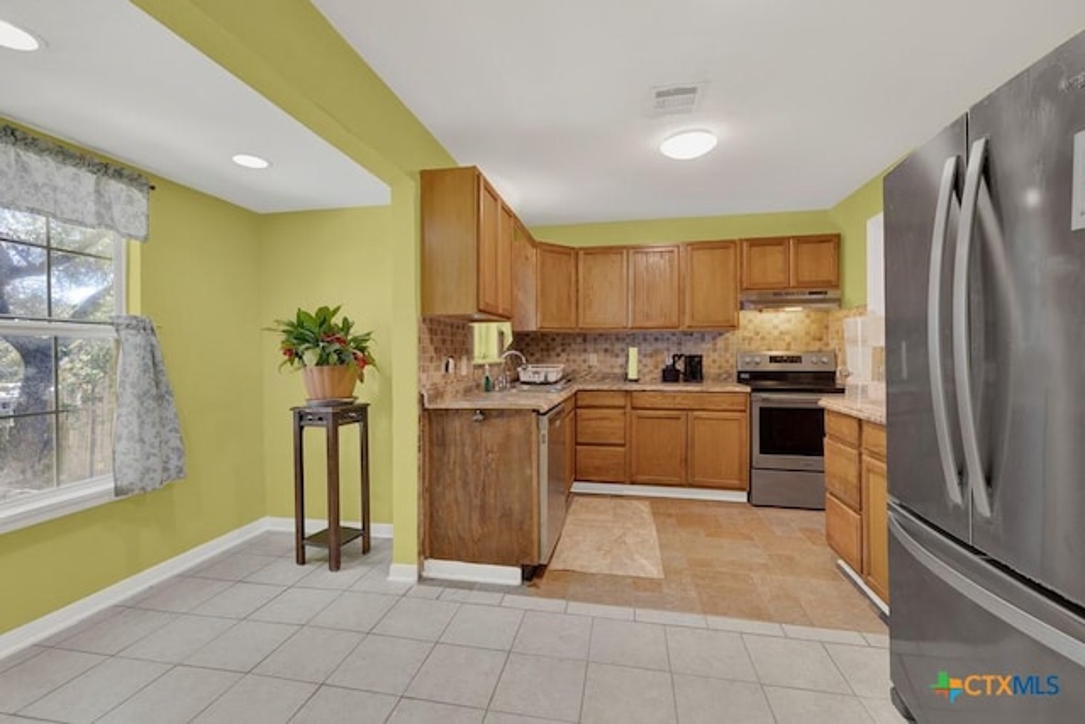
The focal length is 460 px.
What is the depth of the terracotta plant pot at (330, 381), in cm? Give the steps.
Edge pixels: (303, 382), (358, 382)
True size ≈ 32.0 cm
Size in pixels = 358 - 303 = 55 px
Depth = focal length * true size / size in pixels = 460 * 32.0 / 55 = 267.6 cm
